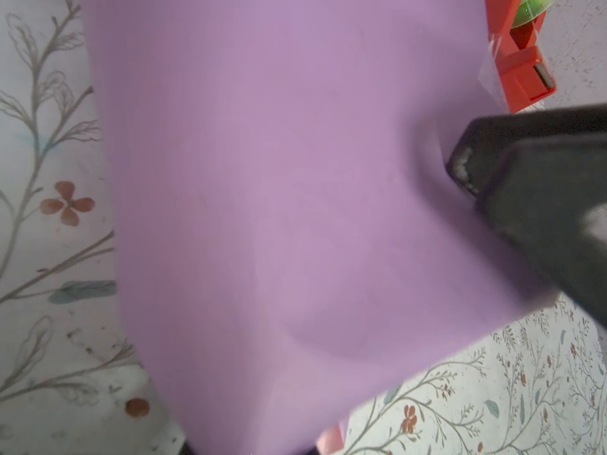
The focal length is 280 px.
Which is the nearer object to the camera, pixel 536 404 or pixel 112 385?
pixel 112 385

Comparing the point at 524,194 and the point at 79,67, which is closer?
the point at 524,194

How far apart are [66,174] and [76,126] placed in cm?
1.7

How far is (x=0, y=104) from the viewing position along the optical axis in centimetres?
7.3

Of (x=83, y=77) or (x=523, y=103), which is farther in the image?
(x=523, y=103)

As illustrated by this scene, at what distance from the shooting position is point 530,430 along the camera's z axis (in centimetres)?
30.3

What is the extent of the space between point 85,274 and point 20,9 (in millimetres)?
90

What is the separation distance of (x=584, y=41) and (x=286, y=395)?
78.5 centimetres

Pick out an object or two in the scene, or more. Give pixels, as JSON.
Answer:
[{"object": "paper", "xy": [286, 199]}]

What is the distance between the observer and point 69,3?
0.091 metres

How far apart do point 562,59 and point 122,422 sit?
809mm

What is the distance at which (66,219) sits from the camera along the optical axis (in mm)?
81

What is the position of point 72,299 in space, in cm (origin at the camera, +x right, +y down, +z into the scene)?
(-7.5, 2.2, 7.9)

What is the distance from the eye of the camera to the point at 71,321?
78 millimetres

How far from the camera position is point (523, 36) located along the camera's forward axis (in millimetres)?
284

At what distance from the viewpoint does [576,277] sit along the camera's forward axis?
6.6 centimetres

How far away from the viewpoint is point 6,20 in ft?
0.254

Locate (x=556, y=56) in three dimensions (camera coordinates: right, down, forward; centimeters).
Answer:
(44.7, -29.1, 61.1)
